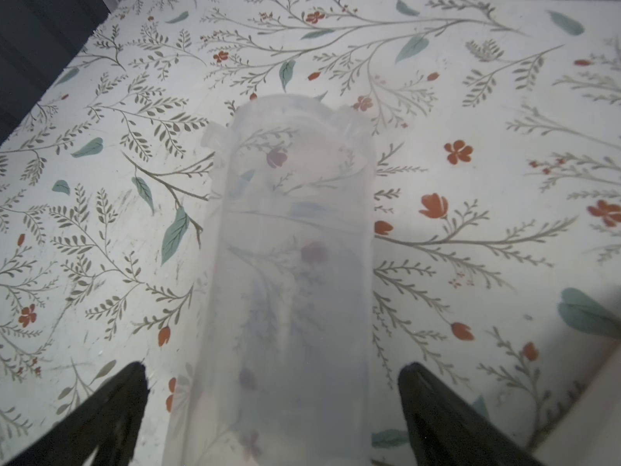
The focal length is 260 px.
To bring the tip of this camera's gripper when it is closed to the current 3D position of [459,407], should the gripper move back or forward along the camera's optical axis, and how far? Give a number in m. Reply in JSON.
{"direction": "back", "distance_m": 0.018}

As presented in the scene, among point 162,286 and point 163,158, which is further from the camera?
point 163,158

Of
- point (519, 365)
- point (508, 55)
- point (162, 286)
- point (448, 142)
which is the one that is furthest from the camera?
point (508, 55)

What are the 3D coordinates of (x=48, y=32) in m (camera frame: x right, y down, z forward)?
(-0.322, -0.230, 0.276)

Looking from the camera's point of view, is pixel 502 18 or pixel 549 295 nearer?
pixel 549 295

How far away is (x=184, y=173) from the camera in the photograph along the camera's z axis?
18.8 cm

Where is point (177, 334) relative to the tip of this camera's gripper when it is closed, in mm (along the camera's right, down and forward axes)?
(-67, 7, 51)

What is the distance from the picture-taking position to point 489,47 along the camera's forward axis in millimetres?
206

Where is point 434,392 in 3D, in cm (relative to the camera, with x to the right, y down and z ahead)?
(3.4, 4.2, 8.0)

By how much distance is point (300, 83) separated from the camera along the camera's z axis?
0.690 feet

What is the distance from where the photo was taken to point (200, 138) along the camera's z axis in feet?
0.651

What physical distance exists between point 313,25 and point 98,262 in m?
0.254

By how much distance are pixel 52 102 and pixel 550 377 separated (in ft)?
1.397

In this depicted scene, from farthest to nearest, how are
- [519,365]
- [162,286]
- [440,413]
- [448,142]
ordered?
[448,142]
[162,286]
[519,365]
[440,413]

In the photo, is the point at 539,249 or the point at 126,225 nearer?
the point at 539,249

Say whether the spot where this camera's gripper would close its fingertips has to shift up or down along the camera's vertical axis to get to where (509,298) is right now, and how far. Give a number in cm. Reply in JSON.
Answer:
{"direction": "up", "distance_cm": 1.9}

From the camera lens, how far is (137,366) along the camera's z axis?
87 millimetres

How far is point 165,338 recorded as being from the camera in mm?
146

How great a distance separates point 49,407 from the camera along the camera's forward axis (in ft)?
0.442

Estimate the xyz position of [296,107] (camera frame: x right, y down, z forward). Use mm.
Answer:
(-12, -90, 198)

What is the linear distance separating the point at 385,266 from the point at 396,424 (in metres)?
0.069

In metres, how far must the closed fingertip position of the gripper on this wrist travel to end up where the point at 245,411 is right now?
0.053

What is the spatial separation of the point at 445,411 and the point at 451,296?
8.2 cm

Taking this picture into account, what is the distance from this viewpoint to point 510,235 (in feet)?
0.511

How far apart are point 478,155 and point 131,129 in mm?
264

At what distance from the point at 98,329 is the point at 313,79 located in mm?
228

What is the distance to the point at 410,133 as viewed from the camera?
18.5 centimetres
